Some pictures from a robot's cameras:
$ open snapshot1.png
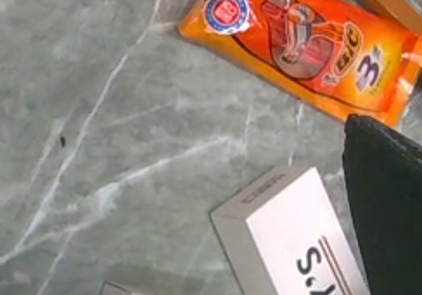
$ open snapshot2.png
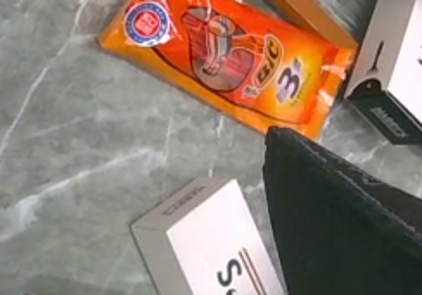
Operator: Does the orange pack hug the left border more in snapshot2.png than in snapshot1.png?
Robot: Yes
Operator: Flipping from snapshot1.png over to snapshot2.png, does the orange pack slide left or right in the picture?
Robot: Left
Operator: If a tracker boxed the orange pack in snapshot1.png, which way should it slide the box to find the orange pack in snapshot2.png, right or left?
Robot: Left
